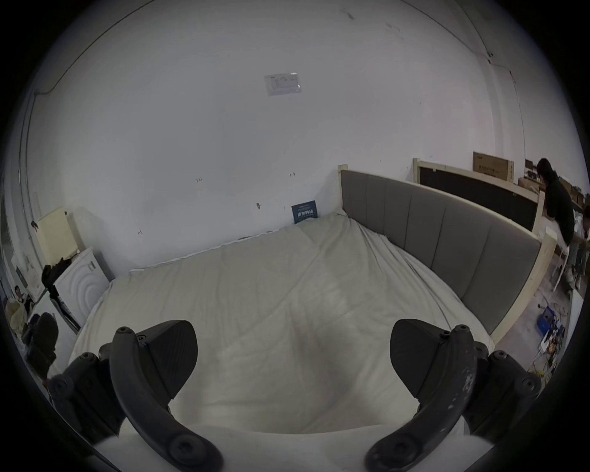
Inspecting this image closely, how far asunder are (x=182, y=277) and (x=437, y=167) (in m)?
2.025

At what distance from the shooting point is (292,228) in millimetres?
1155

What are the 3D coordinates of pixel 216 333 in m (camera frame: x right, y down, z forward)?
(-0.270, 0.331, 0.497)

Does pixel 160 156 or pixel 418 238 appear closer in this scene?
pixel 418 238

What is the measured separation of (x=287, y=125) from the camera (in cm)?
99.7

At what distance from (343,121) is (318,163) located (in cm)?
37.6

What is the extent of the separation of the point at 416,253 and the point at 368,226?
358 millimetres

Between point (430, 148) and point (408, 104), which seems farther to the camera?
point (430, 148)

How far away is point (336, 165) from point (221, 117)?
2.819 ft

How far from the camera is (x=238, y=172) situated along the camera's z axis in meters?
1.052

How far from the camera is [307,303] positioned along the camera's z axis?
1.860ft

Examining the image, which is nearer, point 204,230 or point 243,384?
point 243,384

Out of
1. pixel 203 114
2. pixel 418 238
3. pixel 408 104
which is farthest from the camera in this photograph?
pixel 408 104

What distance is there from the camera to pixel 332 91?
93.8 cm

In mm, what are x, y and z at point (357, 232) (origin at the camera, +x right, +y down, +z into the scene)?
(330, -23, 892)

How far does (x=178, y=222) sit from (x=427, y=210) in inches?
55.84

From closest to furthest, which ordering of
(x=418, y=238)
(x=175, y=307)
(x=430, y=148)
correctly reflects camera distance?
(x=418, y=238)
(x=175, y=307)
(x=430, y=148)

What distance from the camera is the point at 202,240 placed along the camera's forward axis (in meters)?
1.167

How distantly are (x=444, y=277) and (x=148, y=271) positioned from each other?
1.641 metres

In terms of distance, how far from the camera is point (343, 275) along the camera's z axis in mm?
647

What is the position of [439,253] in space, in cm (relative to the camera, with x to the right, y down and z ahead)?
(48.4, 5.7, 45.3)

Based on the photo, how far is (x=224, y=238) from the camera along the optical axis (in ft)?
3.946

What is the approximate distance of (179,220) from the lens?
3.510ft
